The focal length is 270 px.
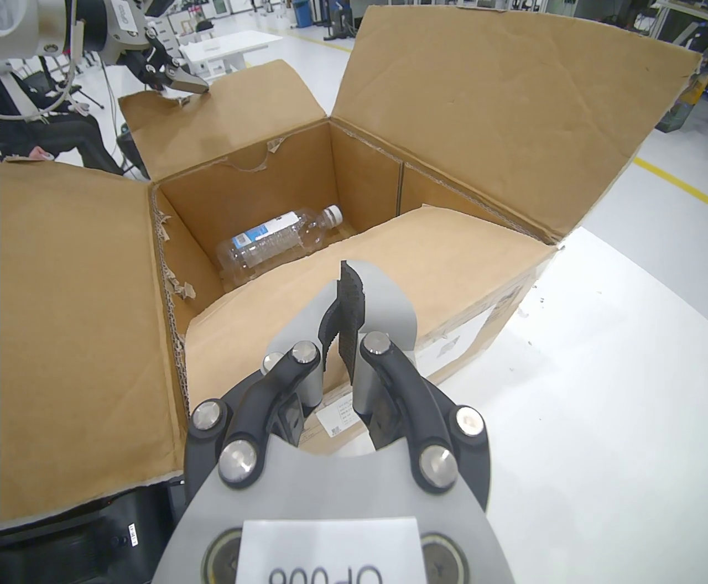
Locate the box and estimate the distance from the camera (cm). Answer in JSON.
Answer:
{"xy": [364, 166], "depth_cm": 29.8}

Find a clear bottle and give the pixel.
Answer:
[276, 238]

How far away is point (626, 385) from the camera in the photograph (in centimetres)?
23.9

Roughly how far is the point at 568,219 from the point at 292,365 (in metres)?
0.172

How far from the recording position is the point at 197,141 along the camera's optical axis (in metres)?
0.301

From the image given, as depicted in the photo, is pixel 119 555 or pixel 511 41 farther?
pixel 119 555

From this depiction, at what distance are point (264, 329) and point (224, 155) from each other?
24.3cm

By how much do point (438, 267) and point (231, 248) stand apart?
27.6cm

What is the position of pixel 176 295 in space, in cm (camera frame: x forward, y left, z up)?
(20.2, 12.7, -0.7)

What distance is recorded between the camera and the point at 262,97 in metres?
0.323

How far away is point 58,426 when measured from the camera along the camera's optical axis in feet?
0.346

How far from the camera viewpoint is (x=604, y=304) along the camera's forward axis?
0.957 feet

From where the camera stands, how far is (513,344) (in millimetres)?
281

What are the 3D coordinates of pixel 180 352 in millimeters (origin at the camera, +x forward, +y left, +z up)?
(162, 99, -40)

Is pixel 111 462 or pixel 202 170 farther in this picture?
pixel 202 170

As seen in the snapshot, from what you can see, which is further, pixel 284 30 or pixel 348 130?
pixel 284 30

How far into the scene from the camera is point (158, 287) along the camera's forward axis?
18.4 centimetres

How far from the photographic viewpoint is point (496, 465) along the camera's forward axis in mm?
221

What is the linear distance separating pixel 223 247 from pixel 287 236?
8.4cm
